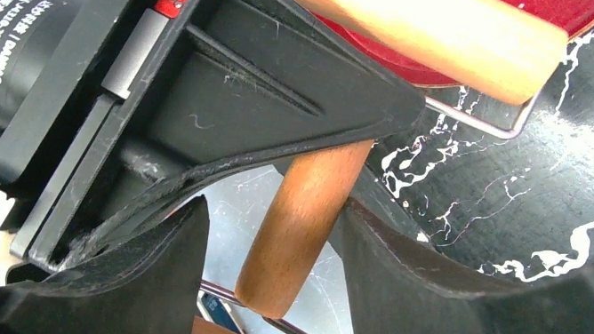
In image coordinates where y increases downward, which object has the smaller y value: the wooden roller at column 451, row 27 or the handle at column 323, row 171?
the wooden roller
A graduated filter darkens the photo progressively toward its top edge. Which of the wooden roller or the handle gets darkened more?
the wooden roller
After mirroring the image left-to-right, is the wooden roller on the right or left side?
left
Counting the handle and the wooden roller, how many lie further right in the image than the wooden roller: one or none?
none
